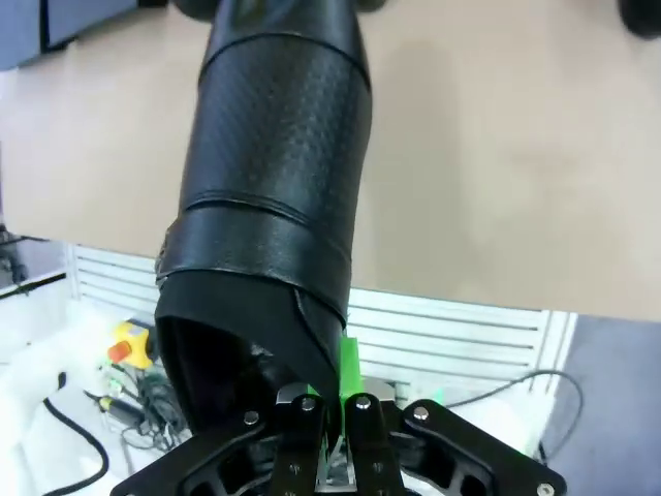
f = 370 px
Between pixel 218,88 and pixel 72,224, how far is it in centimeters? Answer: 57.8 centimeters
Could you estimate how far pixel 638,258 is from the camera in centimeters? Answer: 31.1 centimeters
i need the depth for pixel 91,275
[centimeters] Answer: 74.3 centimeters
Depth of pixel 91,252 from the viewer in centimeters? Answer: 72.9 centimeters
